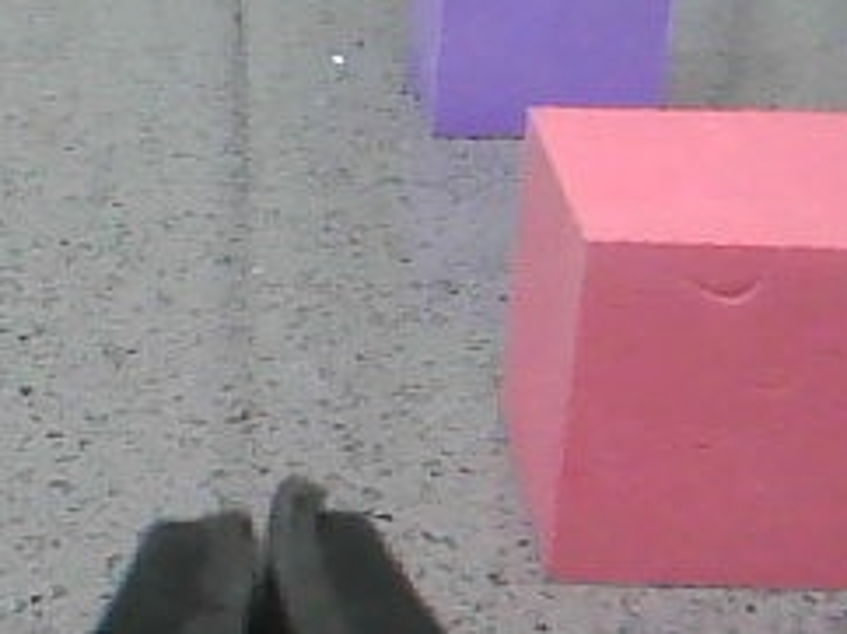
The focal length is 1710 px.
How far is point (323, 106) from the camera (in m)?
0.48
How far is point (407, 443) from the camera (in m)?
0.31
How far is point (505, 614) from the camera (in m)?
0.26
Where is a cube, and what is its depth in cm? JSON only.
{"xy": [747, 292], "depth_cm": 25.2}
